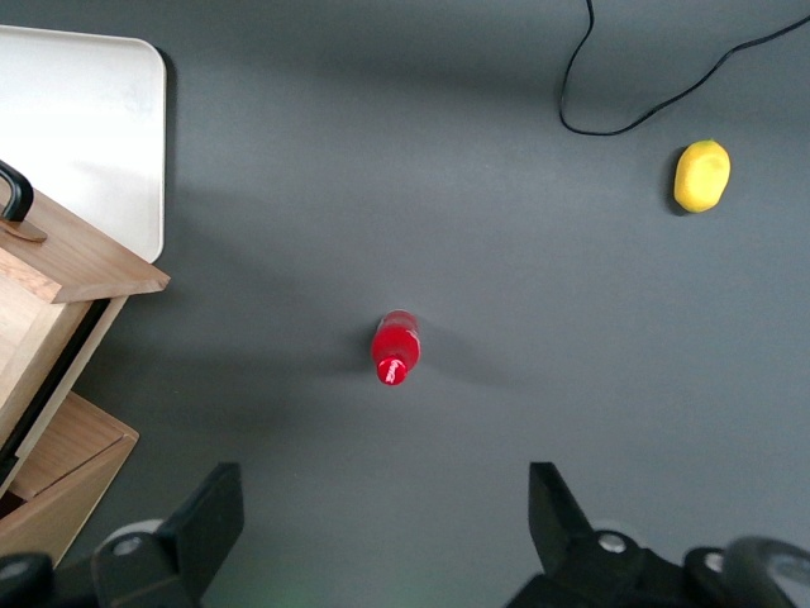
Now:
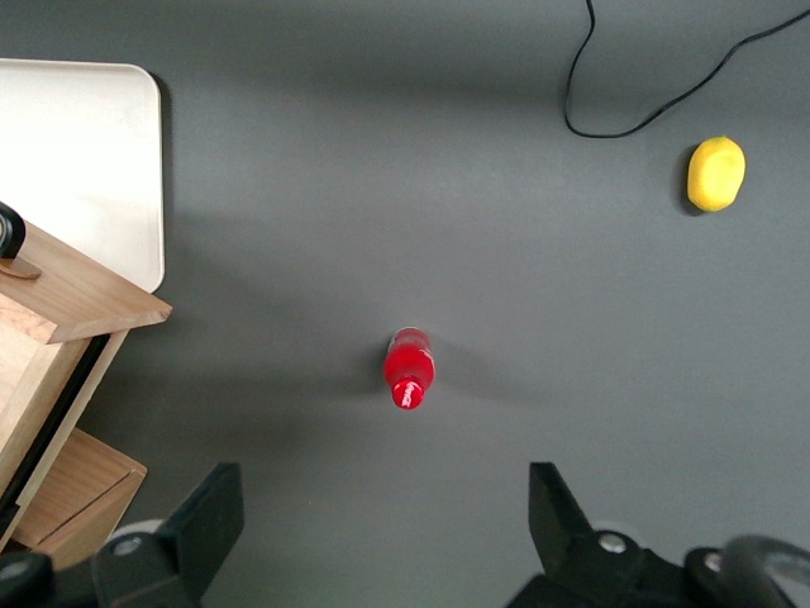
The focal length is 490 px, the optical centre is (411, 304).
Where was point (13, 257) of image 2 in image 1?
[20, 220]
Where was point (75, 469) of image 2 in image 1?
[70, 430]
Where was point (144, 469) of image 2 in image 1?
[136, 434]
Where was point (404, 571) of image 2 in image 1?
[383, 544]
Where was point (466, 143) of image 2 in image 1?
[462, 134]
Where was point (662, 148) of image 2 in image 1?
[652, 148]
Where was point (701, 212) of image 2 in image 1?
[686, 212]
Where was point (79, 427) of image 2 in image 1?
[74, 390]
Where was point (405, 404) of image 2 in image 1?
[389, 381]
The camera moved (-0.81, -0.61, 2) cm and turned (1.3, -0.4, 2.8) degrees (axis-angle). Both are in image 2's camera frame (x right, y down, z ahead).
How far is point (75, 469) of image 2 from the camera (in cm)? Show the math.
In image 1: (70, 430)
Lens distortion: small
With the camera's turn undone = (70, 430) rotated by (-1.3, 0.4, -2.8) degrees = (80, 458)
Shift in y = 458 - 469 = -11 px
Pixels from centre = 458 - 304 = 154 px
Depth = (focal length * move down - pixels from centre * move ahead) / shift = (490 * (-0.61) - 154 * 2) / (-11) = (-298.9 - 308) / (-11) = -606.9 / (-11) = 55.2 cm
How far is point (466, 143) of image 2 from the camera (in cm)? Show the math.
In image 1: (462, 134)
Lens distortion: small
With the camera's turn undone = (462, 134) rotated by (-1.3, 0.4, -2.8) degrees = (457, 144)
Shift in x = 457 - 466 = -9 px, too small to triangulate
Depth by eye ~ 57.4 cm
